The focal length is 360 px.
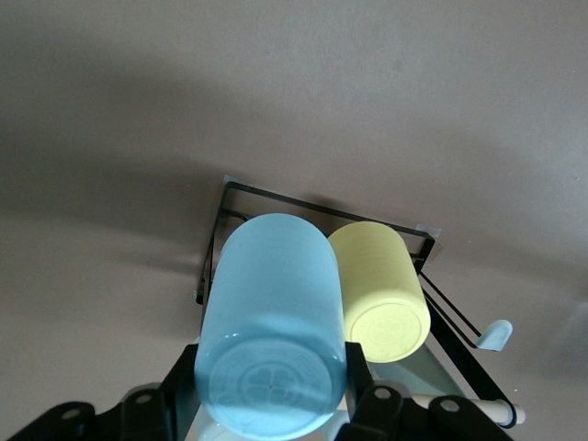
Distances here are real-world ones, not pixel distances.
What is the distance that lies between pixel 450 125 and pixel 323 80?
0.448 feet

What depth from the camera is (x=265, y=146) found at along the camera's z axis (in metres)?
0.321

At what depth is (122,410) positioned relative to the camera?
0.107 metres

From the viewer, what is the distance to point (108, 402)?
41.2 centimetres

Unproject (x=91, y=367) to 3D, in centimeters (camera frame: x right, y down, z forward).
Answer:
(-22.5, 15.6, 38.6)

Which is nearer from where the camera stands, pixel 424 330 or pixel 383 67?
pixel 424 330

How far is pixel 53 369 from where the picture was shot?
1.243ft

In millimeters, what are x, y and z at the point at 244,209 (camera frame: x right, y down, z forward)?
(-50, -14, 342)

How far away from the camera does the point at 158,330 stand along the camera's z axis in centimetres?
38.3

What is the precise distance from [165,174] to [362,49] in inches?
7.93

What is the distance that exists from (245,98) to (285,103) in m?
0.034

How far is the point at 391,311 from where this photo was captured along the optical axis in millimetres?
217

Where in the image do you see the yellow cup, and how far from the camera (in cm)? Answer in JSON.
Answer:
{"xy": [381, 289], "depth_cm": 21.6}

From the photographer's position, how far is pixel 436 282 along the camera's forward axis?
43.2cm

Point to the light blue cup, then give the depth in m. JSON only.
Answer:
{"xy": [273, 344], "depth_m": 0.123}

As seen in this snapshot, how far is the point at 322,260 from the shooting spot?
0.172m

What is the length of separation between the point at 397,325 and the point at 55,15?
12.50 inches

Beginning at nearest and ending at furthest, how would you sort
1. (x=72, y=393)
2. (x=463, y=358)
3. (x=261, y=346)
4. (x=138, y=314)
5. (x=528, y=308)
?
(x=261, y=346) < (x=463, y=358) < (x=138, y=314) < (x=72, y=393) < (x=528, y=308)

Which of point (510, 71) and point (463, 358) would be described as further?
point (510, 71)

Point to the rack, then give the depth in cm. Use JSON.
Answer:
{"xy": [317, 207], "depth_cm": 35.6}
